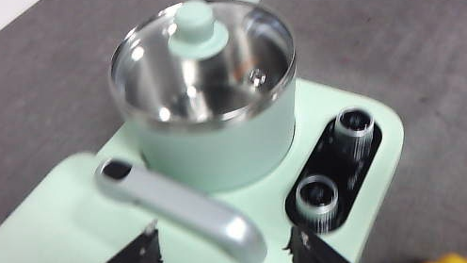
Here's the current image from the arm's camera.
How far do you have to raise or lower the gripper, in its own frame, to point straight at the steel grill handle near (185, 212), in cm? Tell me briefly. Move the gripper 7.7 cm down.
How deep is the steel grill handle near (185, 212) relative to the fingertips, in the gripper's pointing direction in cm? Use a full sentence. Counting only the direction the gripper points, the steel grill handle near (185, 212) is ahead of the jaw tips by 14.7 cm.
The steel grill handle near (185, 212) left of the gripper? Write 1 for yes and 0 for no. 1
